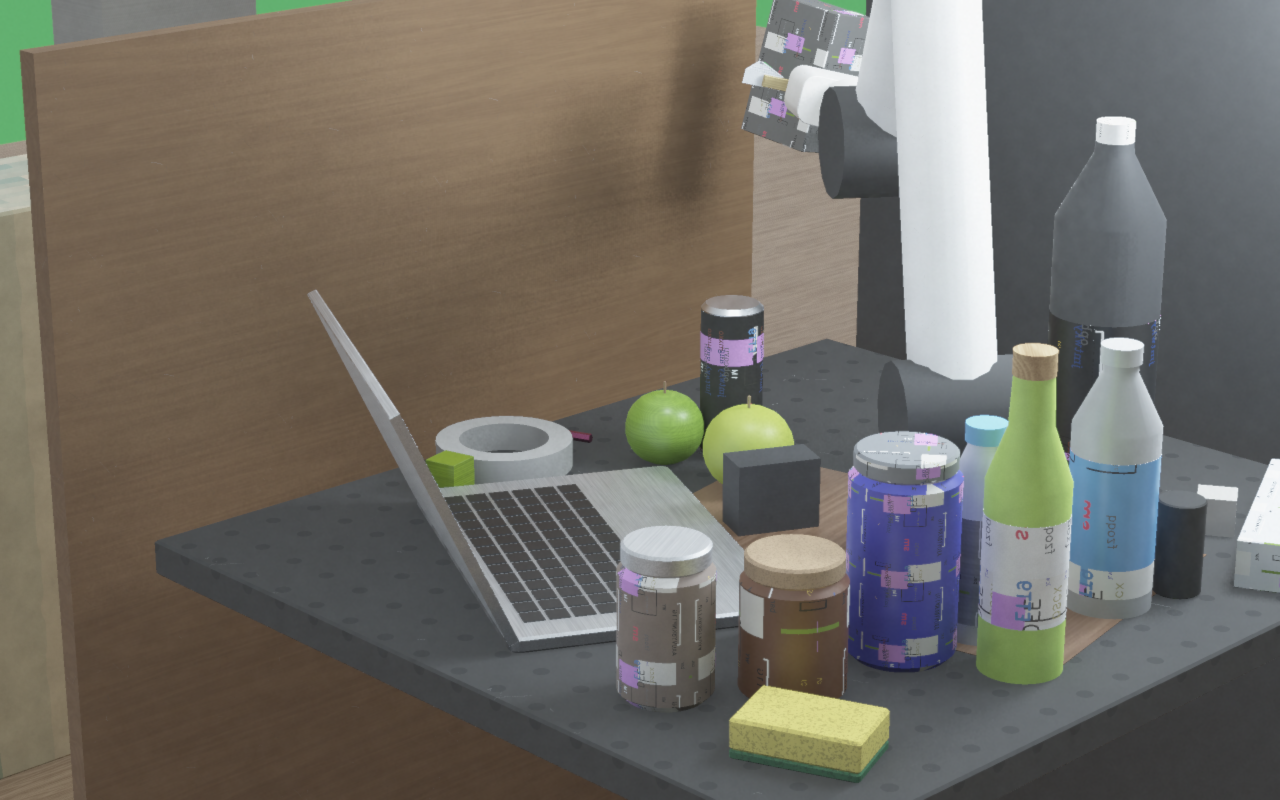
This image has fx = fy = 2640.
(1) Find the distance between the can near x=730, y=354 and the camera. Measure in metres. Roughly is fine.
Solution: 2.2
(2) Say the depth of the cylinder near x=1179, y=544. Measure in metres. Roughly is fine.
Solution: 1.9
(3) What's the depth of the jar near x=665, y=619 in this frame (metres)? Roughly is fine.
Solution: 1.7
(4) So how far is the can near x=730, y=354 from the cube near x=1220, y=509 (metres)? Roughly is fine.
Solution: 0.4
(5) Pixel x=658, y=64 vs the cube near x=1220, y=509: is the first one nearer the camera? Answer yes or no.
Solution: no
(6) Given pixel x=426, y=468 and pixel x=1004, y=349, return the one closer to the camera.
Solution: pixel x=426, y=468
(7) Which is further into the scene, pixel x=827, y=563 or pixel x=986, y=50?
Solution: pixel x=986, y=50
(8) Along the viewing direction, how far away is pixel x=826, y=320 (metres)? Roughly is fine.
Solution: 5.2
